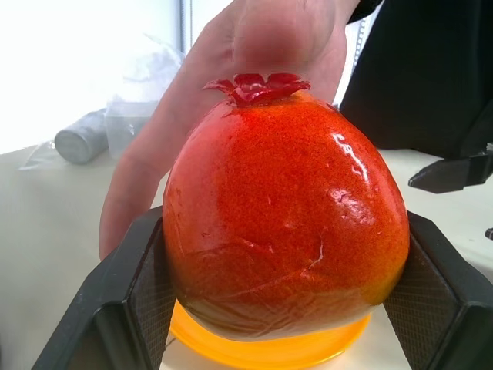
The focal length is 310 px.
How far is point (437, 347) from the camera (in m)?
0.062
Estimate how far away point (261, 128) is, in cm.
6.9
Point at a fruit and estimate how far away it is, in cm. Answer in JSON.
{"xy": [285, 216], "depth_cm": 6.4}
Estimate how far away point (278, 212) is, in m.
0.064
